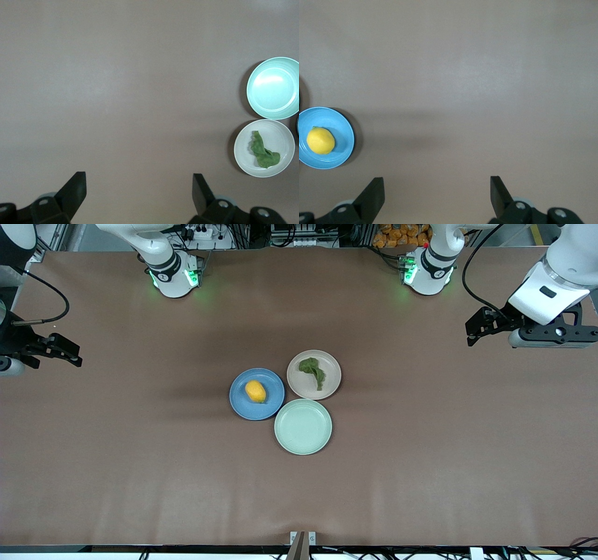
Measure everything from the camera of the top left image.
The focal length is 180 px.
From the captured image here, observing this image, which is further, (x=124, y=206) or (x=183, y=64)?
(x=124, y=206)

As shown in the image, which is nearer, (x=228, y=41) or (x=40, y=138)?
(x=228, y=41)

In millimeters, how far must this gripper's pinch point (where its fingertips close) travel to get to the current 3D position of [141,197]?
532

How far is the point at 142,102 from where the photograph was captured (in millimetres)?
608

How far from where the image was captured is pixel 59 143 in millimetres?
629

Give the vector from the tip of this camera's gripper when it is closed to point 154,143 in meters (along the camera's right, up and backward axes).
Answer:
(0.024, -0.039, -0.457)

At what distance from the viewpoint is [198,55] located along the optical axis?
0.589 meters

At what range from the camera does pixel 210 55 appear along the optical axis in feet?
1.929

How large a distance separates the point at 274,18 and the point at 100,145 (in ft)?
2.310

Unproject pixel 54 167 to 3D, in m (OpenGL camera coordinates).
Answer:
(-0.343, -0.191, -0.638)

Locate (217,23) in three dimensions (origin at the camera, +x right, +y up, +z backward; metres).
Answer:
(0.214, 0.291, -0.578)

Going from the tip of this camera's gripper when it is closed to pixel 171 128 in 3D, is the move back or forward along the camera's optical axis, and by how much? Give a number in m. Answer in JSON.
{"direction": "forward", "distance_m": 0.450}

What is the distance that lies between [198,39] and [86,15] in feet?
1.226

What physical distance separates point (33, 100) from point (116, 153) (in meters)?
0.342

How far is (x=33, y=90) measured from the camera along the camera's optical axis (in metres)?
0.611

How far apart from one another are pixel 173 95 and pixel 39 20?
50.2 cm

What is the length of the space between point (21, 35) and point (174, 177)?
702mm

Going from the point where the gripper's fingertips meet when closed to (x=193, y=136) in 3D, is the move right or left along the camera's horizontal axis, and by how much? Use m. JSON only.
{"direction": "right", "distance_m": 0.155}

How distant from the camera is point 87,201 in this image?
64.8 cm

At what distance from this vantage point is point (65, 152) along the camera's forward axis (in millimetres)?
631

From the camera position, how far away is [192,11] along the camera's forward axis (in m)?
0.575

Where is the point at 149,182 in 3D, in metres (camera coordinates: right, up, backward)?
(-0.004, -0.240, -0.635)

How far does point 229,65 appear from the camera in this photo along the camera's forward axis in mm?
590

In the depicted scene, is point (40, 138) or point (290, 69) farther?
point (40, 138)
